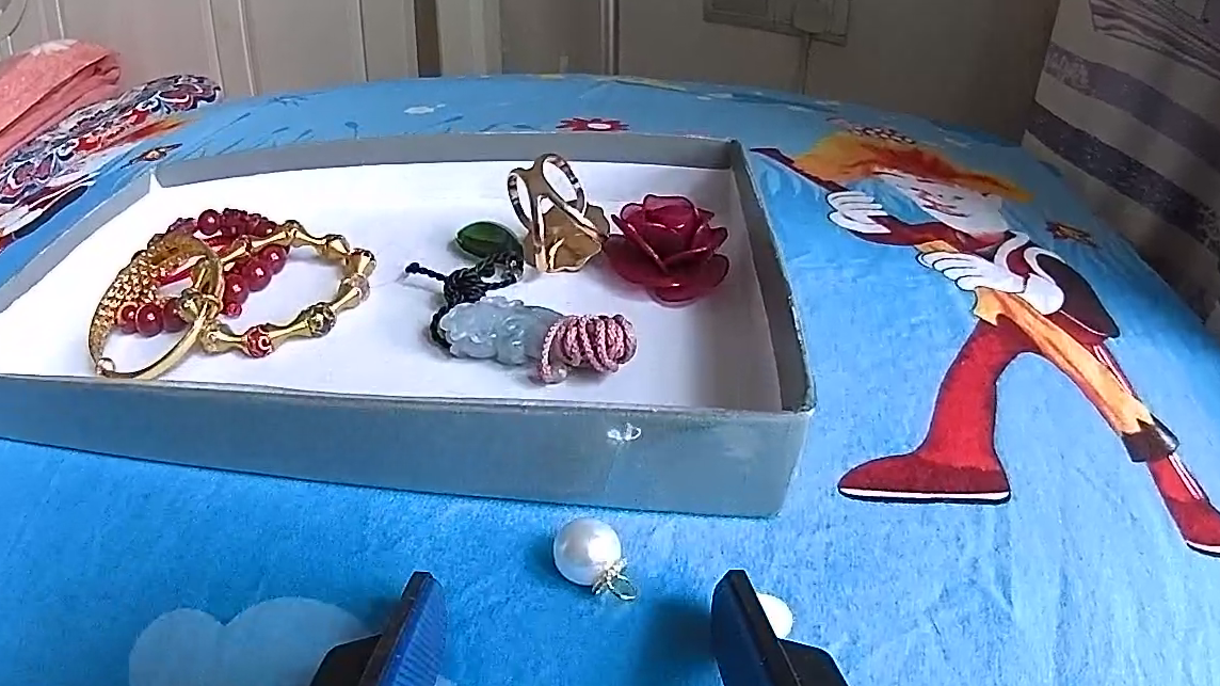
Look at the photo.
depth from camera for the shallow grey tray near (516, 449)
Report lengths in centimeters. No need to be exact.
The depth is 14 cm.
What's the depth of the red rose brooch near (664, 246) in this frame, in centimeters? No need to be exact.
20 cm from the camera.
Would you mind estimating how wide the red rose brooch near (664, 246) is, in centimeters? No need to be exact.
Looks like 4 cm.
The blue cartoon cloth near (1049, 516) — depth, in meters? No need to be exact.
Approximately 0.14 m.
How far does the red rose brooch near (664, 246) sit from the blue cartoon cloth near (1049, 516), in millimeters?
~142 mm
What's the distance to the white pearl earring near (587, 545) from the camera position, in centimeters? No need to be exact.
That's 13 cm.
